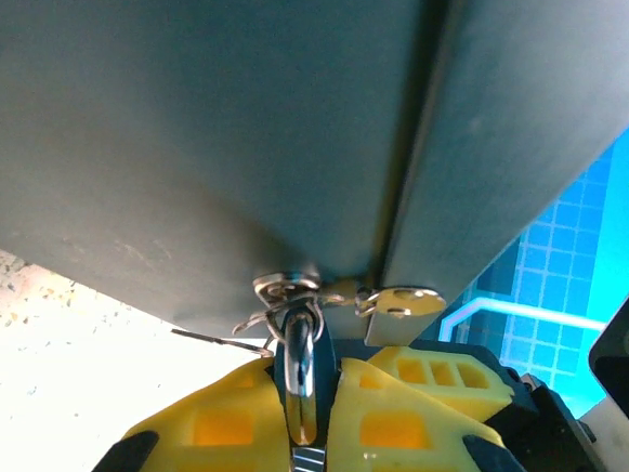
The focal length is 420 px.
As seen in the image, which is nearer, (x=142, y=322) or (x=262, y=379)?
(x=262, y=379)

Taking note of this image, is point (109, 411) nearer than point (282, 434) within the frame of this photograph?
No

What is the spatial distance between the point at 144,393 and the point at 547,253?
65.6 cm

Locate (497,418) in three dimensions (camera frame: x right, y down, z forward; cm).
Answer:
(6.5, 6.5, 15.1)

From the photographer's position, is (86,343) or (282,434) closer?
(282,434)

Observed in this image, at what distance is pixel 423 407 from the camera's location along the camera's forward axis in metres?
0.071

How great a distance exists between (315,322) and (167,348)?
0.435 feet

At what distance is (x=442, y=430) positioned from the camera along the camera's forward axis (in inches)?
2.53

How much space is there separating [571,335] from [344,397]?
0.701 metres

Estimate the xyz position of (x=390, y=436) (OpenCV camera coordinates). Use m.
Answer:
(0.013, 0.034, 0.071)

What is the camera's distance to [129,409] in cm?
16.0

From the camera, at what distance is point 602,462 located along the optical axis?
0.147 metres

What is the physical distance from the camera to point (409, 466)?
0.189 feet

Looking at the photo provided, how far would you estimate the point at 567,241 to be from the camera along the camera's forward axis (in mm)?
658

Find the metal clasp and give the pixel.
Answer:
(290, 289)

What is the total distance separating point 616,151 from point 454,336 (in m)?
0.380

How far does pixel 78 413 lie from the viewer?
0.130 meters

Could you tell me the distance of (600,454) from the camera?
152 millimetres
